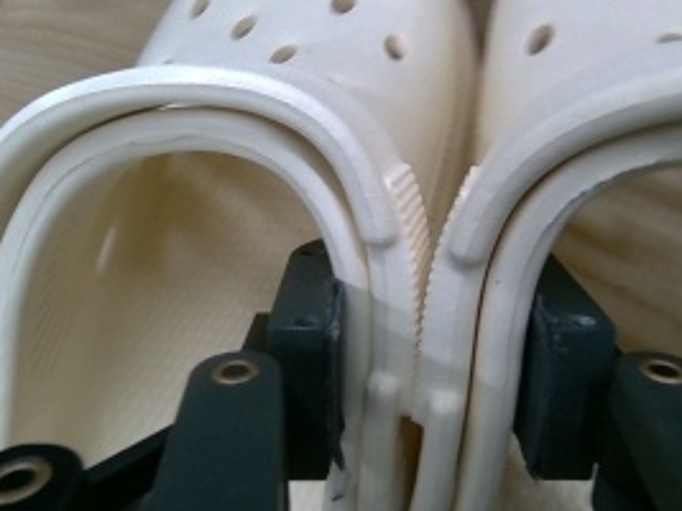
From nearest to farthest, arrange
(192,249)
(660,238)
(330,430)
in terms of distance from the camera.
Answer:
(330,430)
(660,238)
(192,249)

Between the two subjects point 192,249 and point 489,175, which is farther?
point 192,249

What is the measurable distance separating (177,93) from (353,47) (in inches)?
1.64

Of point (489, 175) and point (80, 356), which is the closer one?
point (489, 175)

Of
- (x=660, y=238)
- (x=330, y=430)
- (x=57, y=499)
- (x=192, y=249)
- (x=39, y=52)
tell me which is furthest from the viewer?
(x=39, y=52)

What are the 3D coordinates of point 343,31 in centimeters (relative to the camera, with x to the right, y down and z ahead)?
(0.1, -4.7, 11.7)

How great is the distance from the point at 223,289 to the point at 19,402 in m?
0.09

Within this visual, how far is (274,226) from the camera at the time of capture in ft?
0.65

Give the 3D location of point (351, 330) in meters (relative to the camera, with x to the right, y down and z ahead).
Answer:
(0.002, 0.012, 0.088)

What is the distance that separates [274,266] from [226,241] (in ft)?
0.07

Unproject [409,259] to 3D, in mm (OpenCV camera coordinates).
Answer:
(11, 1, 85)

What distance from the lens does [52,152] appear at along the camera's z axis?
97 mm

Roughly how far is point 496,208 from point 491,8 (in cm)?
16.5

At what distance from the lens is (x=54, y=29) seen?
30.3 centimetres

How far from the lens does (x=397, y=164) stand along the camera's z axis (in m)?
0.09

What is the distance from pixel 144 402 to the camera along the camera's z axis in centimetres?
18.3

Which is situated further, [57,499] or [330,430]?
[330,430]

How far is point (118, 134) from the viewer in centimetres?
9.4

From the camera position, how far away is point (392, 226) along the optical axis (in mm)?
84

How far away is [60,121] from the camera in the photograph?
9.2 centimetres

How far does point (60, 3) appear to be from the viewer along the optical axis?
12.27 inches

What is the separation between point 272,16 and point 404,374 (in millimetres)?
88
